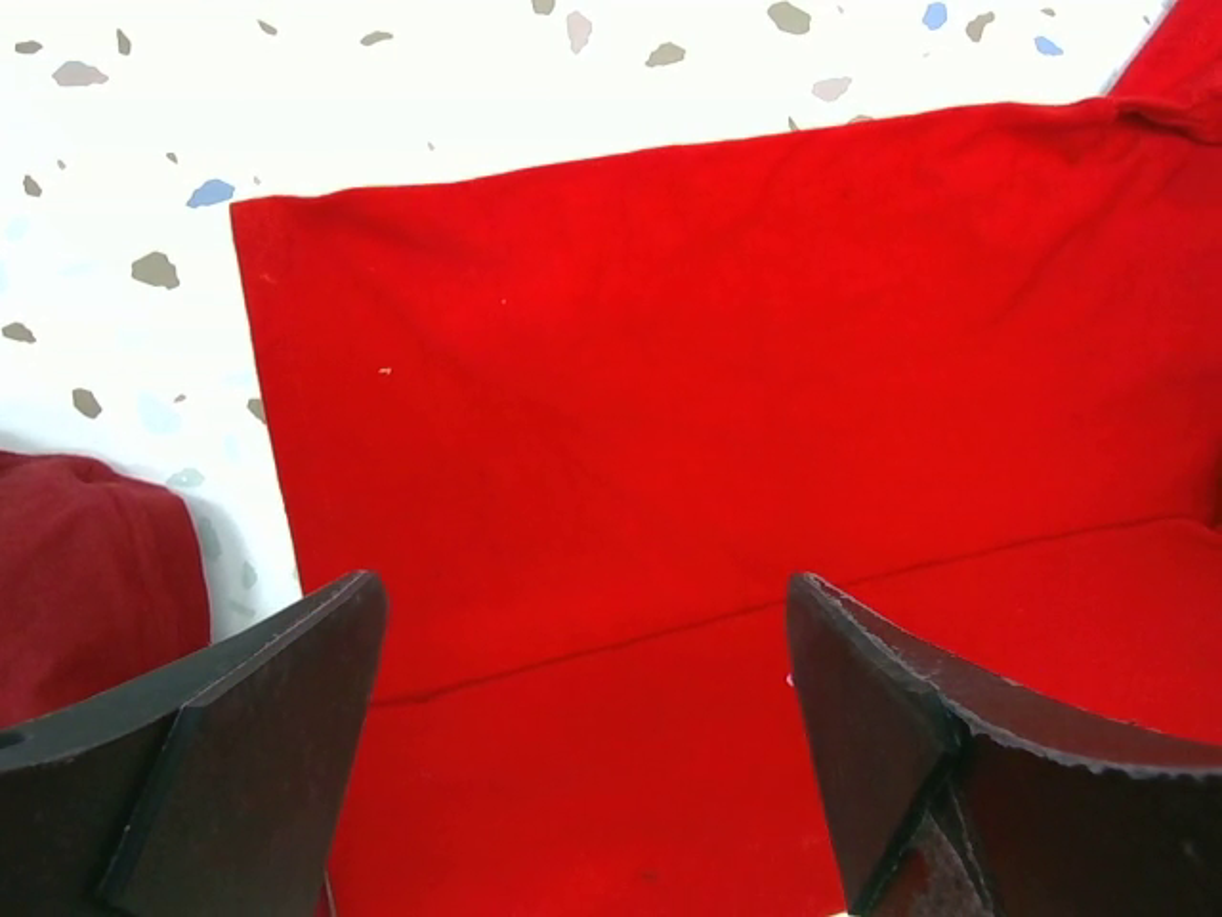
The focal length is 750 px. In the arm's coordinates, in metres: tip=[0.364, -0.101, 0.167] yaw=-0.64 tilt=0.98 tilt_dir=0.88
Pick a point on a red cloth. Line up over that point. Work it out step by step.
Red cloth: pixel (902, 358)
Where the gripper would land: (568, 578)
Gap right in the image ≈ 0.144 m
Gap up in the image ≈ 0.095 m
Image right, in the arm's axes = (cos(yaw), sin(yaw)) = (cos(-0.64), sin(-0.64)) = (0.802, -0.597)
Image up, in the arm's axes = (-sin(yaw), cos(yaw)) = (0.597, 0.802)
Move = gap right × image right + gap up × image up = 0.144 × (0.802, -0.597) + 0.095 × (0.597, 0.802) = (0.172, -0.010) m
New position = tip + move = (0.364, -0.101) + (0.172, -0.010) = (0.536, -0.111) m
Distance to move = √(0.172² + (-0.010)²) = 0.172 m
Lined up before the move (within 0.02 m)? 0.172 ≥ 0.02, so no
